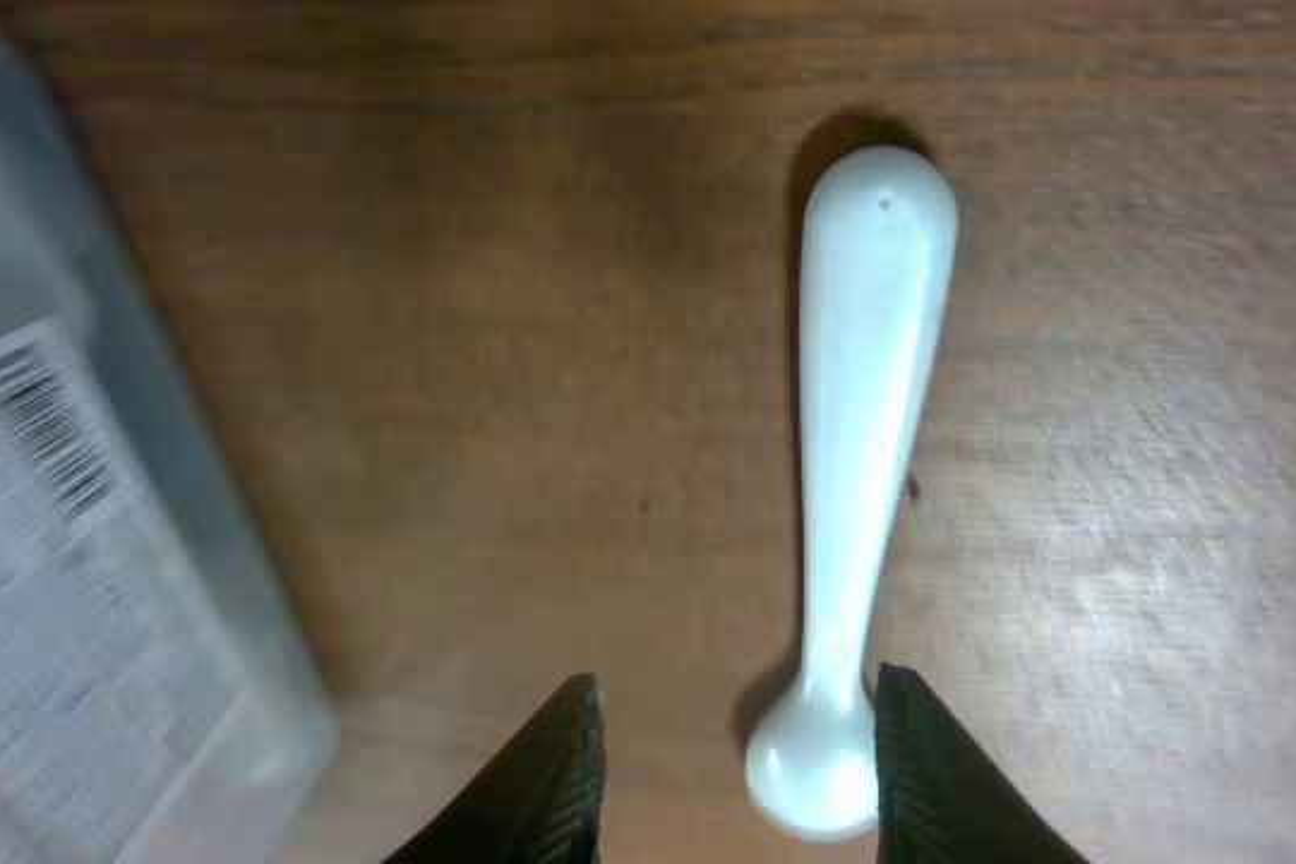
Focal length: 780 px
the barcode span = 0.025 meters.
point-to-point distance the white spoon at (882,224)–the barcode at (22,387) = 0.125 meters.
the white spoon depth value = 0.109 meters.
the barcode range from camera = 0.111 meters.
